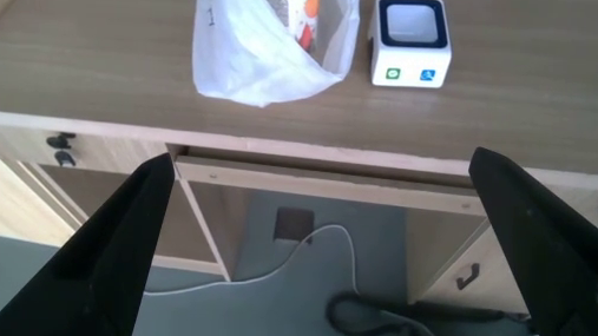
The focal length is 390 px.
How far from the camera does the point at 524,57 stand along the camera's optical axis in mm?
594

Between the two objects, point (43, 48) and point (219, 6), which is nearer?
point (219, 6)

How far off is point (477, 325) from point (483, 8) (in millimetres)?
807

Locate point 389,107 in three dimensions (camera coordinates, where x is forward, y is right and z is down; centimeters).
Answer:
(52.4, 11.7, -7.8)

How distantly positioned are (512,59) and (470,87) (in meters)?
0.10

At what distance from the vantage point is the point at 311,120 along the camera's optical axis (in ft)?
1.67

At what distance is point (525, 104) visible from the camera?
0.54 metres

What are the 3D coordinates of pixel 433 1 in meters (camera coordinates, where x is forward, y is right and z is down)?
(0.546, 0.181, -0.226)

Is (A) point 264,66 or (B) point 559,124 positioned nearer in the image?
(A) point 264,66

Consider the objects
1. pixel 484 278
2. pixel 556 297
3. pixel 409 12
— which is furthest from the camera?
pixel 484 278

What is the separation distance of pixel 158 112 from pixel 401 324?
865mm

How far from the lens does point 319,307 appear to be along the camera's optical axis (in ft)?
3.50

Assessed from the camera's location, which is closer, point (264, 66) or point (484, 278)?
point (264, 66)

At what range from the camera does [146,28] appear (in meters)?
0.61

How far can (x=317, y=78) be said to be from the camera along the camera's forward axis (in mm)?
453

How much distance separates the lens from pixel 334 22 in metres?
0.52

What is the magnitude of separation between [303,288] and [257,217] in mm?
263

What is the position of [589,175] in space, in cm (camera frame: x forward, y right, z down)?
(47.6, 34.3, 0.9)

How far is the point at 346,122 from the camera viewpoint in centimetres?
50.8

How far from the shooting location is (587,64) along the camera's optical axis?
1.933 feet

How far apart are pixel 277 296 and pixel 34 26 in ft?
2.74

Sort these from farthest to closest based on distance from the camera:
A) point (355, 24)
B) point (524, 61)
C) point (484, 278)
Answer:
point (484, 278) → point (524, 61) → point (355, 24)

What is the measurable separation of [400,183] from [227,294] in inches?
27.55
